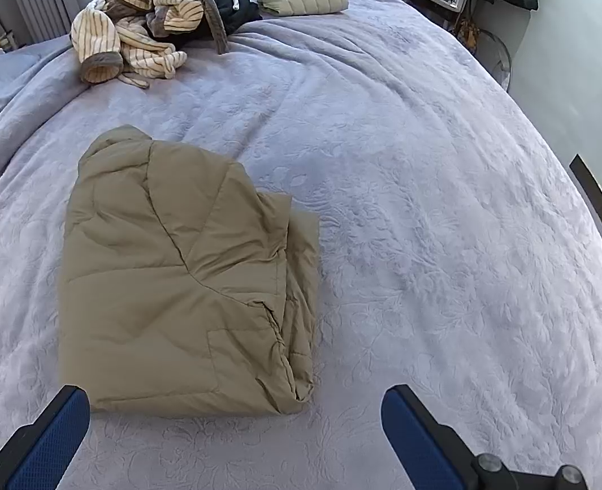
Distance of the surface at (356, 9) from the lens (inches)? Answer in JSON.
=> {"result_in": 38}
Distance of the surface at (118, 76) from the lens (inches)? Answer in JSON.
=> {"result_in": 29}
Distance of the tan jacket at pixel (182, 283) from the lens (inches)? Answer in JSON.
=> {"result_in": 14}
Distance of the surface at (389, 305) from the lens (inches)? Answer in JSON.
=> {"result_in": 16}
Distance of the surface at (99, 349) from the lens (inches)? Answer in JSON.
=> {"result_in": 11}
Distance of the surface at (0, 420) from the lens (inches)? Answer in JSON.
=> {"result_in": 11}
